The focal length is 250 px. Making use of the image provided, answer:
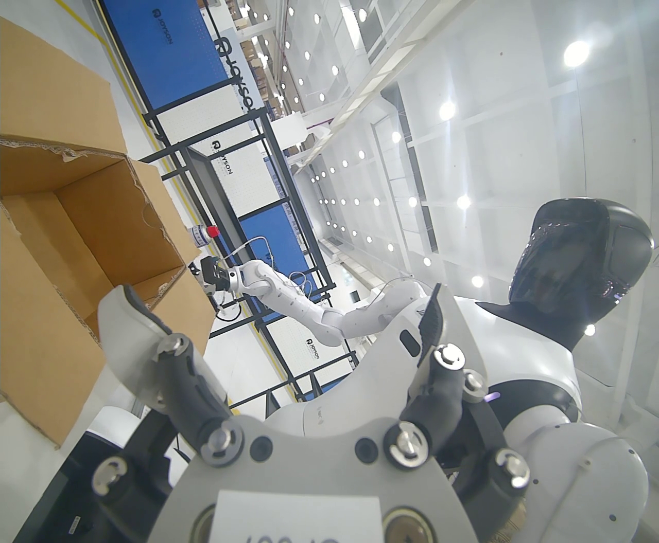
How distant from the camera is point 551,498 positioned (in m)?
0.206

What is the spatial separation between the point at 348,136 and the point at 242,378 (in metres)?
6.594

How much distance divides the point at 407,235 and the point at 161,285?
6.630 meters

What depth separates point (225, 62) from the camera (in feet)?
8.708

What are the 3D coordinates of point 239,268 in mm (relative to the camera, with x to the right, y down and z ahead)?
(-227, -23, 744)

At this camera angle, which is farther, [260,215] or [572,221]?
[260,215]

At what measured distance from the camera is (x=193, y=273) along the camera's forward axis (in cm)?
68.3

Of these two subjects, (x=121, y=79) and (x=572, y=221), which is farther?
(x=121, y=79)

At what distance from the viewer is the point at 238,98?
9.080 ft

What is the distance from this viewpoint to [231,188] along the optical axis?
3.006 meters

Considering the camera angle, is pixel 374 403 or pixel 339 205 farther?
pixel 339 205

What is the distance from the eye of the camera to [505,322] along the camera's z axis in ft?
1.298

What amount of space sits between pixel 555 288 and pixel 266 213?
10.052ft

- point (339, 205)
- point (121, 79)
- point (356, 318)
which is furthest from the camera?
point (339, 205)

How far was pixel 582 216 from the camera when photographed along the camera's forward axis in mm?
379

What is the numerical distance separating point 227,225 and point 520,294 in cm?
105.1

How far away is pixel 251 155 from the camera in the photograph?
9.624 ft

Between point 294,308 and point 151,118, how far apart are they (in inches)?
120.20

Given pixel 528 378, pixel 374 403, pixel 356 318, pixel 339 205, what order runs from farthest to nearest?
pixel 339 205 > pixel 356 318 > pixel 374 403 > pixel 528 378

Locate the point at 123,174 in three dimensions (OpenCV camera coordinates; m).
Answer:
(-0.354, -0.188, 0.438)

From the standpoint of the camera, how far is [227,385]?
81.63 inches

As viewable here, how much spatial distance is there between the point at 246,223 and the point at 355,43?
4.789m

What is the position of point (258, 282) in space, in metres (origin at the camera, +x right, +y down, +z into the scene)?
(-0.167, 0.020, 0.729)
